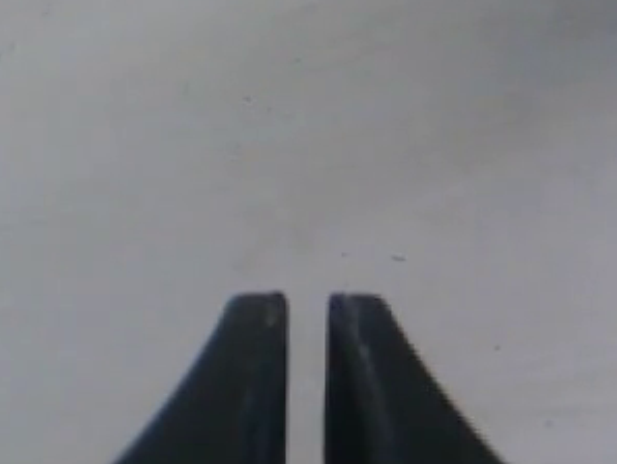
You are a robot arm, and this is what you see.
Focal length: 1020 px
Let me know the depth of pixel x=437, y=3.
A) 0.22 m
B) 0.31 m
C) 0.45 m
B
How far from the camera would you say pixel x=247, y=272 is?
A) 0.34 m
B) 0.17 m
A
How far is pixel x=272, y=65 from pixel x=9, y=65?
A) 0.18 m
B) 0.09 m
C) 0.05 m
B
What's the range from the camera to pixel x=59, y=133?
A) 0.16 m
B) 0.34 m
B
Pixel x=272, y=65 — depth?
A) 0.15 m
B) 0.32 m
B
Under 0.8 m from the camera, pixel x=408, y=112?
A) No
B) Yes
B
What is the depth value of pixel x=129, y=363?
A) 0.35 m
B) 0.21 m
A
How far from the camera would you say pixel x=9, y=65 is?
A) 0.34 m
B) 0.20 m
A
